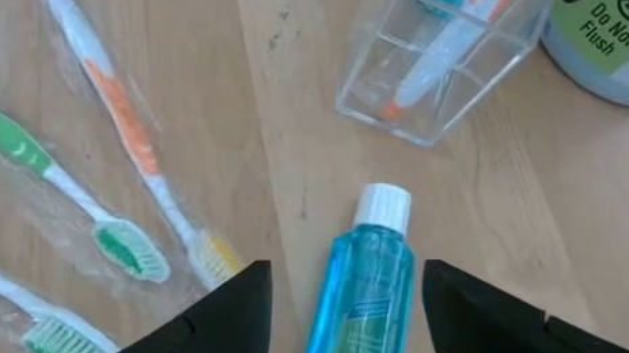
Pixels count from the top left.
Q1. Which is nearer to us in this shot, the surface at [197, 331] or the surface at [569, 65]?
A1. the surface at [197, 331]

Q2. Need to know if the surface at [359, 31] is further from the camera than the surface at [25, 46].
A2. yes

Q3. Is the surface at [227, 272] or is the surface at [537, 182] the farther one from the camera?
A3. the surface at [537, 182]

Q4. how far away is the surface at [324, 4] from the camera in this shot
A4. 24.6 cm

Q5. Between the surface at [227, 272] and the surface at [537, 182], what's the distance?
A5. 16.7 cm

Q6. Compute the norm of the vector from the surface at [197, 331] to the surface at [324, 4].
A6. 21.6 cm

